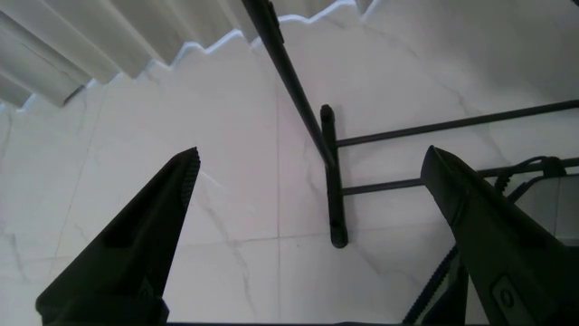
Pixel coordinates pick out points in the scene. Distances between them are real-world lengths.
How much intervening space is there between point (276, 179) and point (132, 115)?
683mm

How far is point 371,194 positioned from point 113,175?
0.884m

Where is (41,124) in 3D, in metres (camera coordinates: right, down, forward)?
(-1.084, -0.177, 1.276)

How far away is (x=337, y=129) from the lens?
33.58 inches

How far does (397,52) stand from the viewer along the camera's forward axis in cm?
90.0

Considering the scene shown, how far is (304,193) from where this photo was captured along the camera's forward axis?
805 millimetres

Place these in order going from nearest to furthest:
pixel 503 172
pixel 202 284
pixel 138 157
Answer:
1. pixel 503 172
2. pixel 202 284
3. pixel 138 157

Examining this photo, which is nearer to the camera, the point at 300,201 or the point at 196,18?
the point at 300,201

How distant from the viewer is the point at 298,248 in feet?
2.458

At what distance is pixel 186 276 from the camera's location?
0.808 metres

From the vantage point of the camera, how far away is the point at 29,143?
4.102ft

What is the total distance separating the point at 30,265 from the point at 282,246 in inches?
35.34

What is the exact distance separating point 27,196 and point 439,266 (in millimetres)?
1422

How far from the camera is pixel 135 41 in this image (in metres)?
1.099

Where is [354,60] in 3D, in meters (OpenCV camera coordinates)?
(0.211, -0.332, 0.934)

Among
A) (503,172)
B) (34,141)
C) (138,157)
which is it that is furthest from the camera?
(34,141)

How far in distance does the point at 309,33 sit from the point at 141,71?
706 millimetres

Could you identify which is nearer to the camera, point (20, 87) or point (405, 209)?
point (405, 209)

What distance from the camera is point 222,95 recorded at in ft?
3.407

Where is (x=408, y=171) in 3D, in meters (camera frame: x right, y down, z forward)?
(0.304, 0.018, 0.743)

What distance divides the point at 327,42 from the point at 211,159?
0.555m

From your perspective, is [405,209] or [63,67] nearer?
[405,209]

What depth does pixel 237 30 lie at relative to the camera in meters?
1.102
